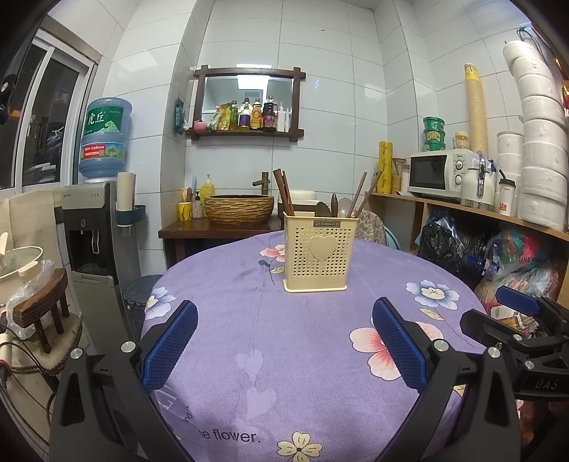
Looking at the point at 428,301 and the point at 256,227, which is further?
the point at 256,227

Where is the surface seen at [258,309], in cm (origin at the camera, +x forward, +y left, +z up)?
(35.7, 4.5, -12.0)

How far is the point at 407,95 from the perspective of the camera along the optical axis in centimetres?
110.3

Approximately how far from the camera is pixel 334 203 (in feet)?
1.463

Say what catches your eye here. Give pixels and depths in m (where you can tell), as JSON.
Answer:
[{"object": "stool", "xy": [39, 309]}, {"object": "water dispenser", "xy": [92, 227]}, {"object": "woven basin", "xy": [238, 208], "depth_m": 0.984}, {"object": "microwave", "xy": [439, 172], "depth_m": 0.867}, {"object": "cream perforated utensil holder", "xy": [315, 252], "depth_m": 0.405}]

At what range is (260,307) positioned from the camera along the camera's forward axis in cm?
36.5

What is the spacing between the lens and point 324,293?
420 mm

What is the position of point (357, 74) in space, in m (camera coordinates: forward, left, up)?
(1.268, -0.559, 1.270)

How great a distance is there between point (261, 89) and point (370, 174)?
3.250 feet

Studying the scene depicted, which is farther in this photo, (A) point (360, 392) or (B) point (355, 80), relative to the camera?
(B) point (355, 80)

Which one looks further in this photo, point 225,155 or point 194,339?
point 225,155

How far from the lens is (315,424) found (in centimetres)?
15.1

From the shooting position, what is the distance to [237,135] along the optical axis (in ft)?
4.159

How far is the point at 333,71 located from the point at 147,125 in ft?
4.294

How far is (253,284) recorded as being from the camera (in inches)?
17.52

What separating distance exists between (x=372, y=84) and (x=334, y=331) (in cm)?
178.9

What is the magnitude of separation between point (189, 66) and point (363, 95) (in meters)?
1.256

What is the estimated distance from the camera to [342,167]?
4.720 ft
